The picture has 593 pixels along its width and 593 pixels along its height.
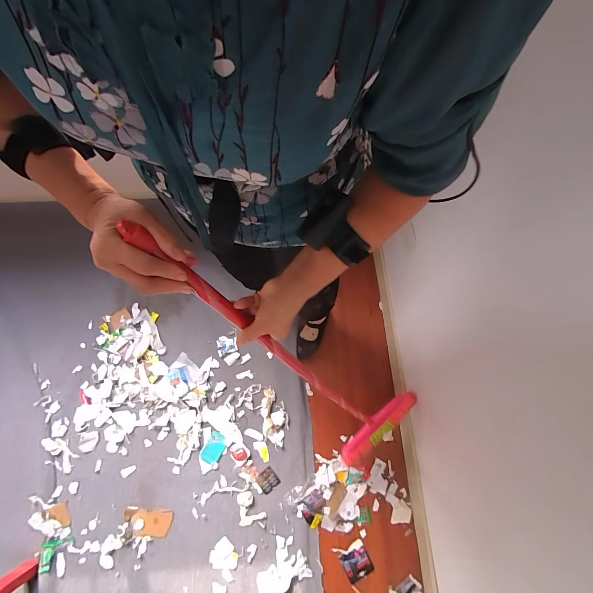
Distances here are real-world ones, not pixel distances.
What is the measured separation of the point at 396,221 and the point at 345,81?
190mm

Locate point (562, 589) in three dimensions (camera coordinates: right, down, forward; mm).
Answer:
(500, 550, 535)

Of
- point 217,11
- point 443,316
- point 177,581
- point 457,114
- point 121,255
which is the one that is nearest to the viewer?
point 217,11

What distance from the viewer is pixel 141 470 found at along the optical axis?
44.80 inches

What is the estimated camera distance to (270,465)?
114.3cm

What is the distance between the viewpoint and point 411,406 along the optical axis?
1.064m

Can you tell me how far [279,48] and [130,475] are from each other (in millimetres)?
1450

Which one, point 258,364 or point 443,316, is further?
point 258,364

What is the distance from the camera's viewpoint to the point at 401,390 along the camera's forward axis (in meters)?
1.181

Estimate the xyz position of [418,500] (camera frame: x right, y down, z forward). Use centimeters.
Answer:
(45.7, 76.4, 106.8)

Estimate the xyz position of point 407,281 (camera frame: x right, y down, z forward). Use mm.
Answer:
(442, -61, 1135)

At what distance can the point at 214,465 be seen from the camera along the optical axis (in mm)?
1137

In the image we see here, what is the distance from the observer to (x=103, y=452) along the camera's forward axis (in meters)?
1.152

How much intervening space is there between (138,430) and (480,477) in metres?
1.224

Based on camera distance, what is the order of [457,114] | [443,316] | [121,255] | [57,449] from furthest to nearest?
[57,449] → [443,316] → [121,255] → [457,114]

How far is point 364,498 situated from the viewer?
1.109 m

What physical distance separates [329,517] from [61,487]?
1.042m

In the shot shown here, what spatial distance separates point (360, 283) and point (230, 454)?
0.941m

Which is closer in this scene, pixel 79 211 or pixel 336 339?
pixel 79 211

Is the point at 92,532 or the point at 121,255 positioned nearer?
the point at 121,255

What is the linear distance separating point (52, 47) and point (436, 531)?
4.514 feet

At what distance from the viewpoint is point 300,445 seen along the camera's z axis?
1.165m

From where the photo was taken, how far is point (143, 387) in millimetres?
1211
